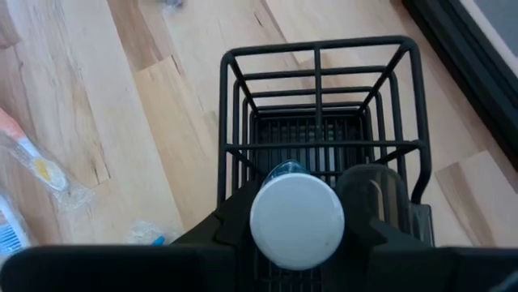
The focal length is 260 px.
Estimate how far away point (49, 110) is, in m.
0.230
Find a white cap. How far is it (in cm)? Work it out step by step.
Position in the image: (297, 218)
Edge pixels: (259, 191), (335, 250)
Apparent span = sqrt((335 - 259)^2 + (250 - 191)^2) = 96 px
Real span: about 2.3 cm
Distance from the camera = focal length * real span / apparent span = 260 * 2.3 / 96 = 6.2 cm
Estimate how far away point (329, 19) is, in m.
0.214
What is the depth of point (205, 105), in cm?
21.3
